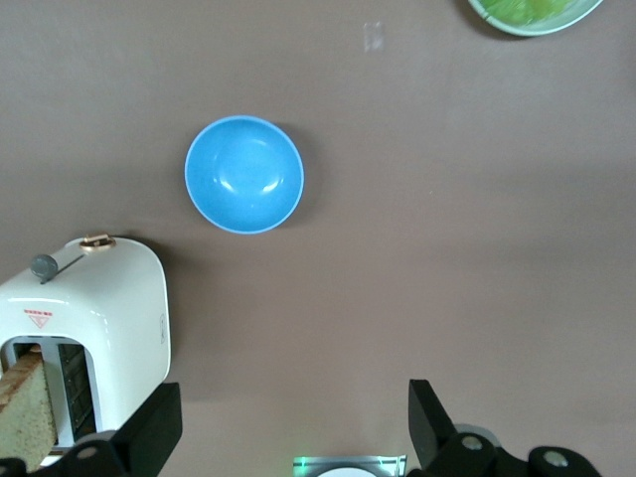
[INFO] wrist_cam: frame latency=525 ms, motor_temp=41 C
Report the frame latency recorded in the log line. The frame latency is 525 ms.
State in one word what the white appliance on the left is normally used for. Toasting
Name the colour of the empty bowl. Bright blue
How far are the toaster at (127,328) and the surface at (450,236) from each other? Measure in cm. 41.9 cm
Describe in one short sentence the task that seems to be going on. A robot seems to be making toast.
